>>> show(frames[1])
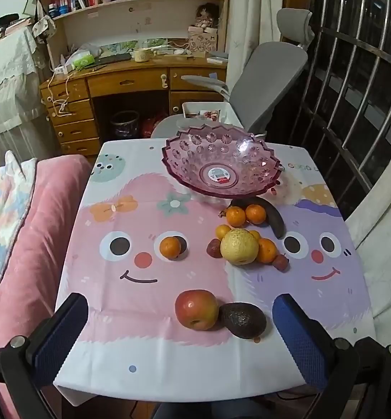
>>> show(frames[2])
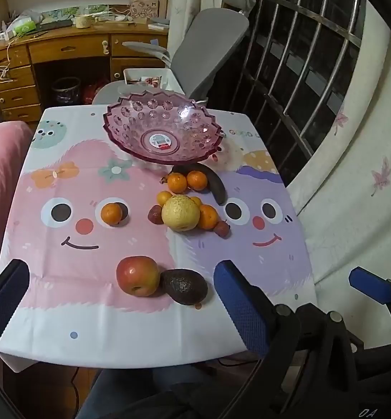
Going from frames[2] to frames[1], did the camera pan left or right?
left
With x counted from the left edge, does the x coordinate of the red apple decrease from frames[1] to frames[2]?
yes
